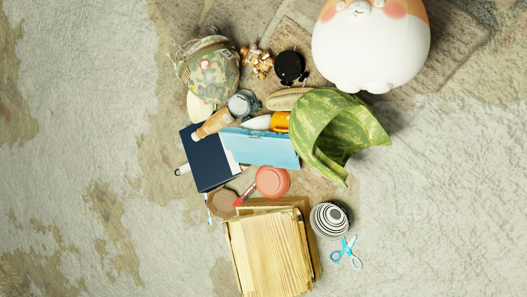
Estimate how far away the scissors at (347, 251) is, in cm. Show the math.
Edge pixels: (355, 235), (355, 270)
Physical span across the line of sight ≈ 11.1 cm
Span in the image = 270 − 235 = 35 px
Focal length ≈ 380 px
Distance = focal length × physical span ÷ span in the image = 380 × 11.1 ÷ 35 = 120.5 cm
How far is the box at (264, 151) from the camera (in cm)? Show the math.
Edge pixels: (222, 142), (296, 152)
Physical span across the line of sight ≈ 22.8 cm
Span in the image = √((296 − 222)² + (152 − 142)²) = 75 px
Distance = focal length × physical span ÷ span in the image = 380 × 22.8 ÷ 75 = 115.5 cm
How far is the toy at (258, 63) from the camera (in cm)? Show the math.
Edge pixels: (242, 46), (269, 70)
Physical span across the line of sight ≈ 11.0 cm
Span in the image = √((269 − 242)² + (70 − 46)²) = 36 px
Distance = focal length × physical span ÷ span in the image = 380 × 11.0 ÷ 36 = 116.1 cm
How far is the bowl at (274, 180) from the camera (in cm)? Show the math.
Edge pixels: (254, 181), (290, 181)
Physical span across the line of sight ≈ 11.5 cm
Span in the image = 290 − 254 = 36 px
Distance = focal length × physical span ÷ span in the image = 380 × 11.5 ÷ 36 = 121.4 cm
